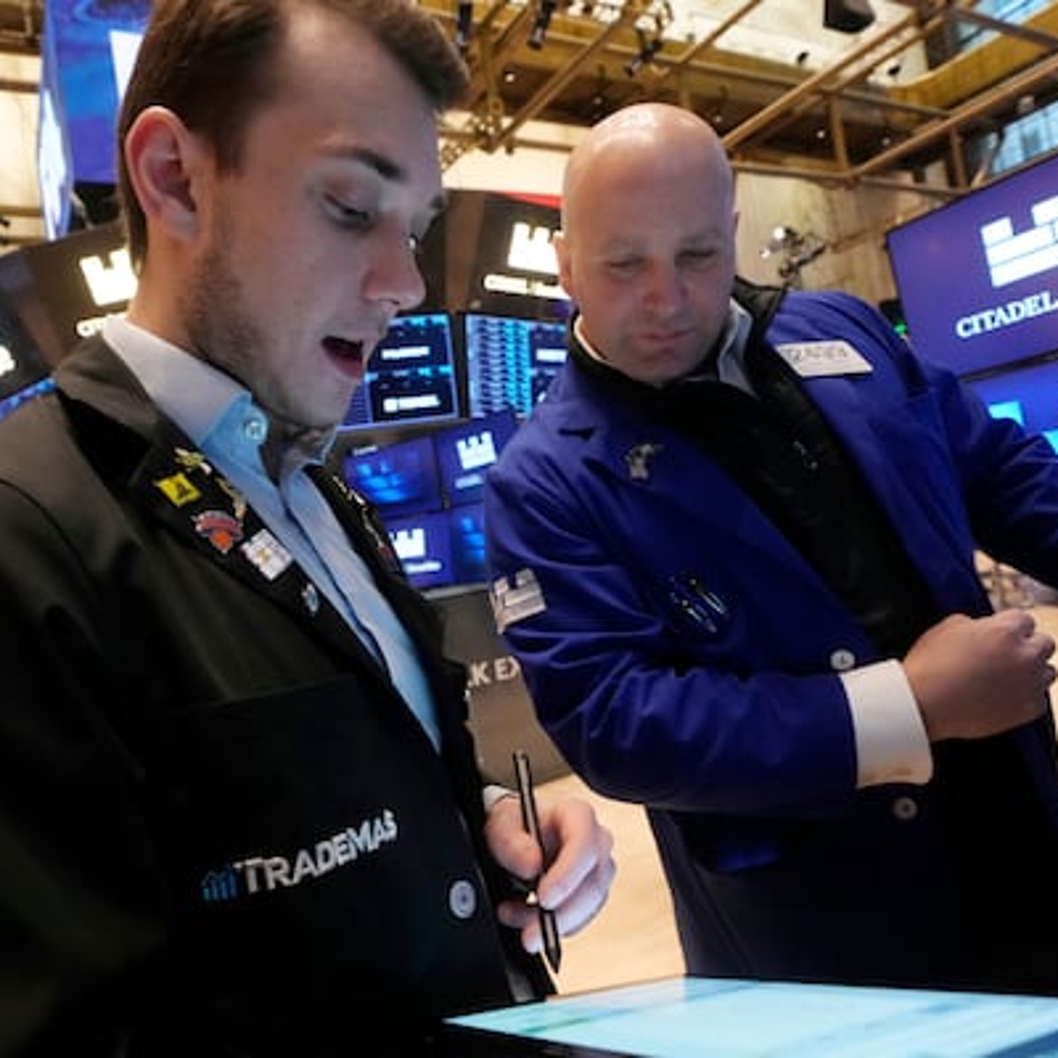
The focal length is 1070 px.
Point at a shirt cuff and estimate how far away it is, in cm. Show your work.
Position in the image: (887, 726)
Endpoints: (868, 665), (903, 781)
Size in the image = √((903 − 868)² + (781 − 665)²) = 121 px
Physical size ≈ 8.9 cm
Depth = focal length × physical size ÷ size in the image = 1070 × 8.9 ÷ 121 = 78.7 cm
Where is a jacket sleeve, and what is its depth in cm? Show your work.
Position in the image: (654, 646)
Endpoints: (490, 477), (834, 810)
Size in the image = √((834 − 490)² + (810 − 477)²) = 479 px
Physical size ≈ 38.5 cm
Depth = focal length × physical size ÷ size in the image = 1070 × 38.5 ÷ 479 = 86.0 cm
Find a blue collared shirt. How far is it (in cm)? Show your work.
Position in the image: (279, 498)
Endpoints: (125, 318), (437, 741)
Size in the image = √((437 − 125)² + (741 − 318)²) = 526 px
Physical size ≈ 36.1 cm
Depth = focal length × physical size ÷ size in the image = 1070 × 36.1 ÷ 526 = 73.4 cm
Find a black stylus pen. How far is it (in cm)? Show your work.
Position in the image: (538, 837)
Endpoints: (519, 749), (556, 972)
Size in the image = √((556 − 519)² + (972 − 749)²) = 226 px
Physical size ≈ 15.6 cm
Depth = focal length × physical size ÷ size in the image = 1070 × 15.6 ÷ 226 = 73.9 cm
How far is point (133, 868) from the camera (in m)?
0.526
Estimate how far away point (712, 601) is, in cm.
88.8
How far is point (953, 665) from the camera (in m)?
0.781
